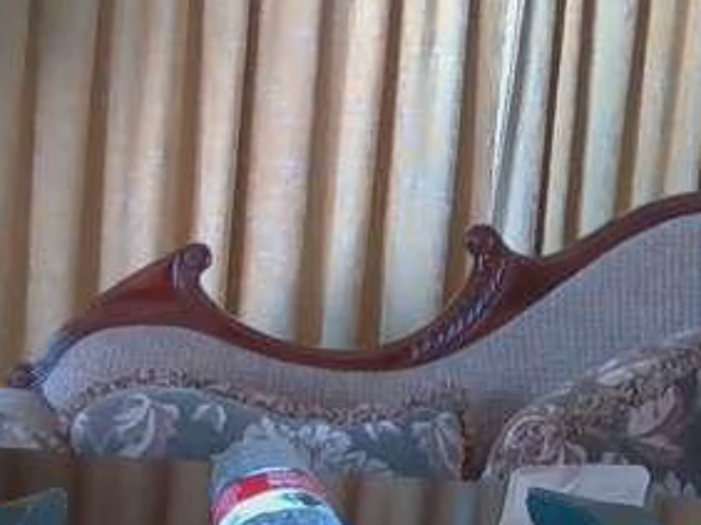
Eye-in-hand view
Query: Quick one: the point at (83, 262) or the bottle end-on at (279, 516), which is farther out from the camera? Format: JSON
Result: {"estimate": "point at (83, 262)"}
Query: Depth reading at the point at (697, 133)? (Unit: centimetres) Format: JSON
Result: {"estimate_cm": 255}
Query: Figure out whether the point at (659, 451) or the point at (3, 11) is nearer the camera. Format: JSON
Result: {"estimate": "point at (659, 451)"}
